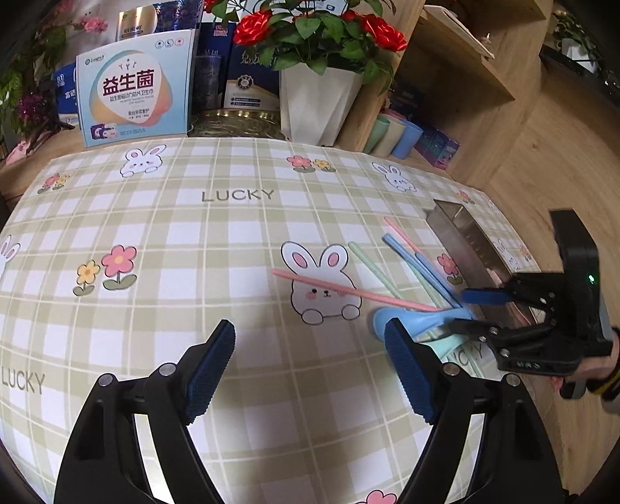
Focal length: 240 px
Judging by eye, the surface at (428, 321) is twenty-two centimetres from the camera.
Of the surface at (388, 291) and the surface at (437, 221), the shallower in depth is the surface at (388, 291).
Comparing the surface at (346, 139) and the surface at (357, 324), the smaller distance from the camera belongs to the surface at (357, 324).
The distance from the camera to the surface at (427, 364) is eight centimetres.
Measured from the camera, the surface at (353, 150) is forty-six centimetres away.
The estimated distance from the surface at (346, 139) to the surface at (353, 150) is four centimetres.
